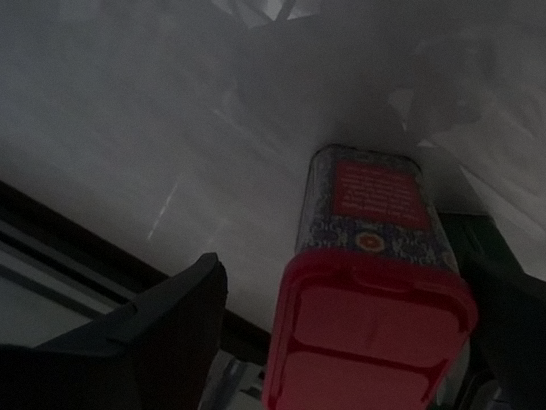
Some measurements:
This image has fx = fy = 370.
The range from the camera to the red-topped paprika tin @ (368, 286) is 3 in.
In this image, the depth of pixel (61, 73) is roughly 6 in.
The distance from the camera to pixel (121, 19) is 6 in.
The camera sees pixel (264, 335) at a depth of 9 in.
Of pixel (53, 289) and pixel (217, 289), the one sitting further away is pixel (53, 289).
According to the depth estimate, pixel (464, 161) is 6 in from the camera.
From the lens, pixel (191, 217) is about 7 in away.
